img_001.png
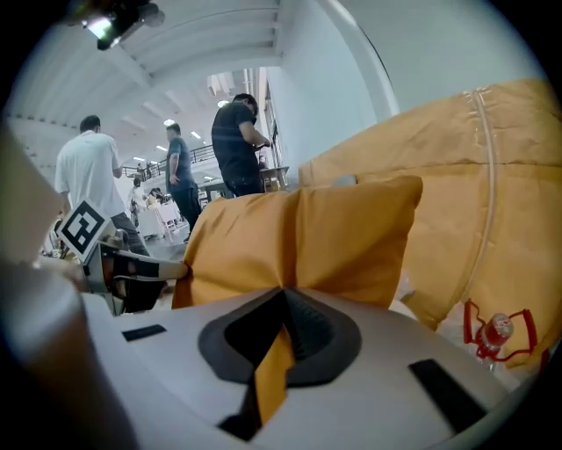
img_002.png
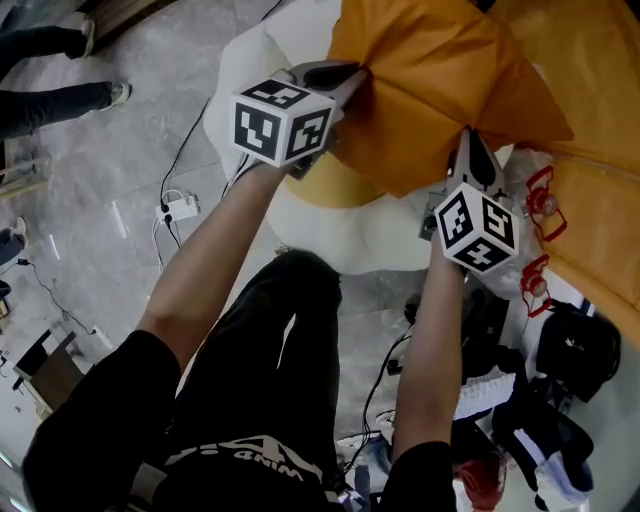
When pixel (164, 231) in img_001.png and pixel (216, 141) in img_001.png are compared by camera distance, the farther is pixel (164, 231) in img_001.png.
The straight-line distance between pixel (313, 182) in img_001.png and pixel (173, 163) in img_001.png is 1.7 meters.
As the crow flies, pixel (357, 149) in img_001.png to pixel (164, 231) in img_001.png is 3.4 meters.
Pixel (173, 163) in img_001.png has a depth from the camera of 1.3 meters.
